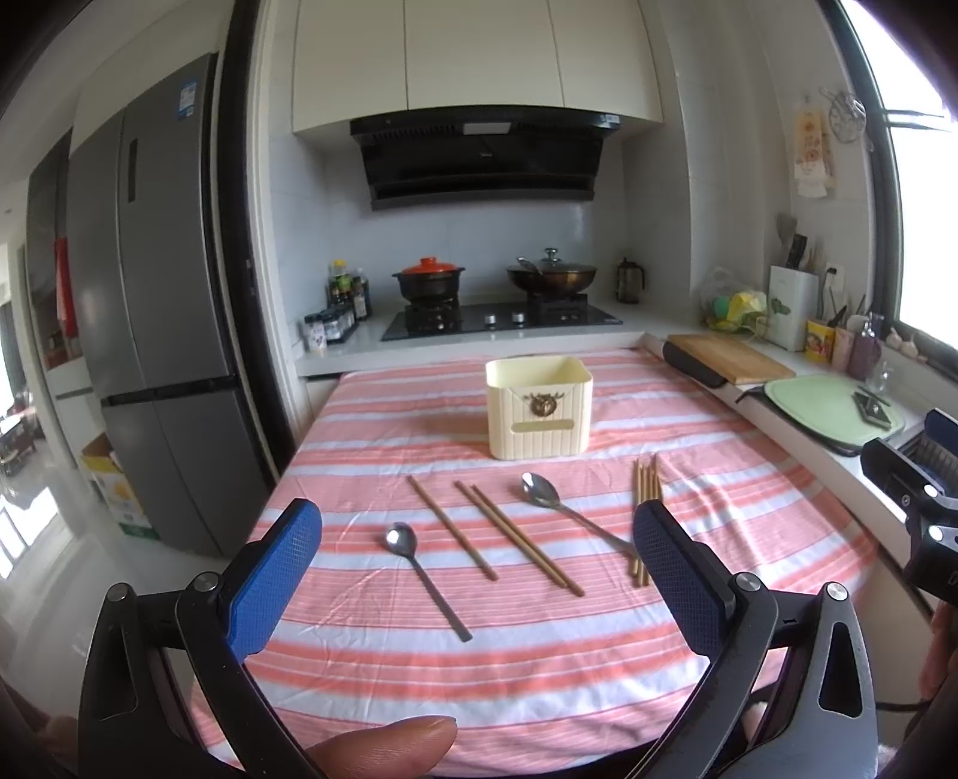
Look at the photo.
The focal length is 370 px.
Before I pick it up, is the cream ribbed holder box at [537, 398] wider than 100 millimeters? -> Yes.
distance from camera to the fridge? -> 981 millimeters.
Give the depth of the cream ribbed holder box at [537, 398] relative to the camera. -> 528 millimeters.
